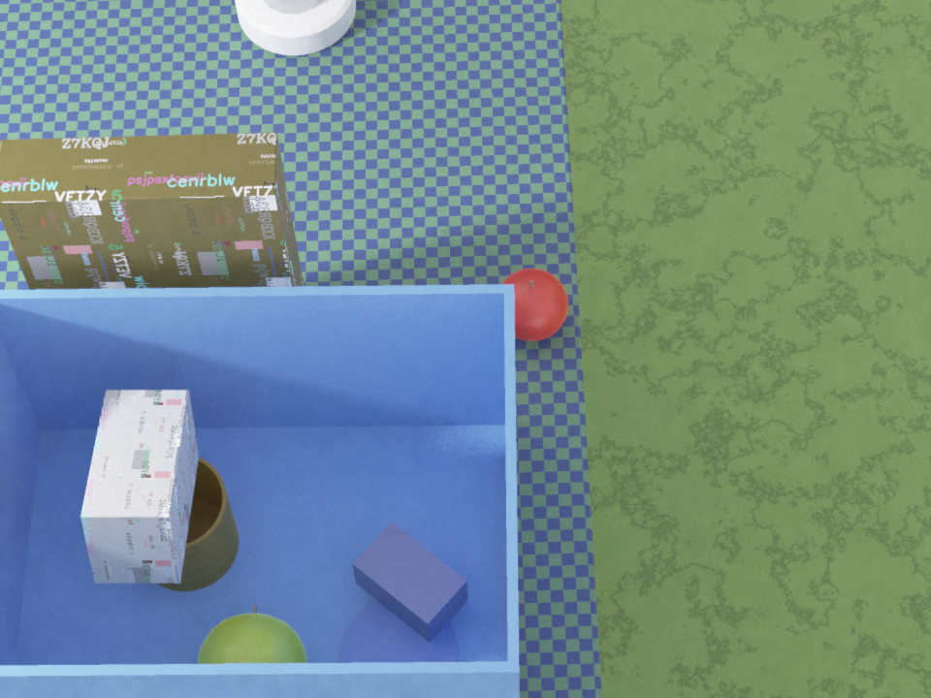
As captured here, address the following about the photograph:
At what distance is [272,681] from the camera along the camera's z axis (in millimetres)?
1415

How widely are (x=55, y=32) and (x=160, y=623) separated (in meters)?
0.599

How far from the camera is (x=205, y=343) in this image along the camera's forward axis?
5.275 ft

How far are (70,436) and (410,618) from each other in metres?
0.334

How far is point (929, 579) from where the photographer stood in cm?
237.3

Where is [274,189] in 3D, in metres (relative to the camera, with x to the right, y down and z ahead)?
(-0.135, -0.113, 1.487)

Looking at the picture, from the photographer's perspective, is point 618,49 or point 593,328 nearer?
point 593,328

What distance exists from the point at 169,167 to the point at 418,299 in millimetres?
206

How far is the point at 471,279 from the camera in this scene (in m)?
1.801

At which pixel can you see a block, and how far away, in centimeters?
(410, 582), 161.8 centimeters

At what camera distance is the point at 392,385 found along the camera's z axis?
1.668m

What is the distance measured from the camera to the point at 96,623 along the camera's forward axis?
5.429 ft

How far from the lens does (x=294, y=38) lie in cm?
189.2

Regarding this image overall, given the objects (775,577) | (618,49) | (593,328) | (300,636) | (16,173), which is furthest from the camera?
(618,49)

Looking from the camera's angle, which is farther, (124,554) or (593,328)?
(593,328)

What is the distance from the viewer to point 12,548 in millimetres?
1633

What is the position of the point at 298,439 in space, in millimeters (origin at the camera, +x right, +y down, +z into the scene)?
(-138, 75, 1728)

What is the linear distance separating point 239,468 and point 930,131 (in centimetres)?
128.0
